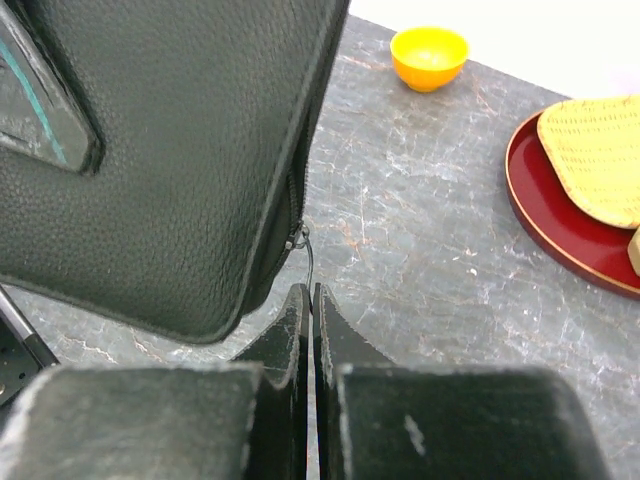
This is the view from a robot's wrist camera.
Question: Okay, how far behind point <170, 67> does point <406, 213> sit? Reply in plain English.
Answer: By about 35.1 cm.

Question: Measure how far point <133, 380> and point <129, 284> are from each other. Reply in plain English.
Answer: Close to 10.8 cm.

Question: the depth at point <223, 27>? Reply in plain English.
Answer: Point <223, 27> sits about 11.7 cm away.

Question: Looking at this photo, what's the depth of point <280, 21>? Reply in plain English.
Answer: Around 11.6 cm.

